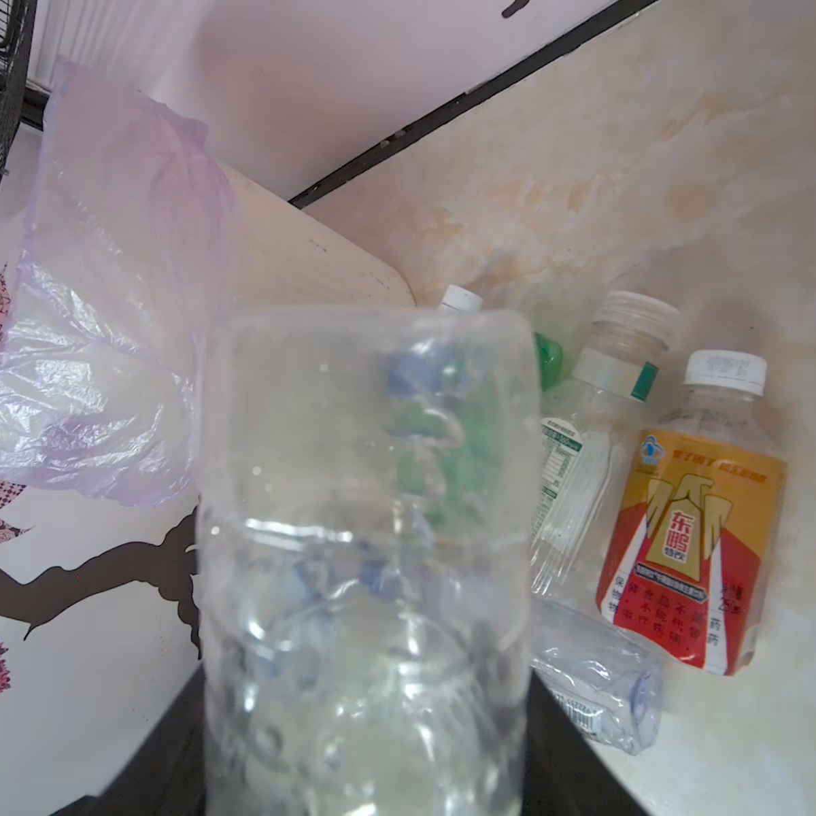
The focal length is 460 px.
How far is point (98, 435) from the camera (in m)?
0.260
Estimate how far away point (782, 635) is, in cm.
21.2
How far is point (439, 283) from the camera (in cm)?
42.2
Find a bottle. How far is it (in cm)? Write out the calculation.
Pixel: (707, 477)
Opposite edges: (669, 653), (726, 351)
Apparent size = √((726 − 669)² + (653 − 351)²) = 307 px
Physical size ≈ 13.0 cm
Distance from the camera = focal length × physical size ÷ apparent size = 460 × 13.0 ÷ 307 = 19.5 cm
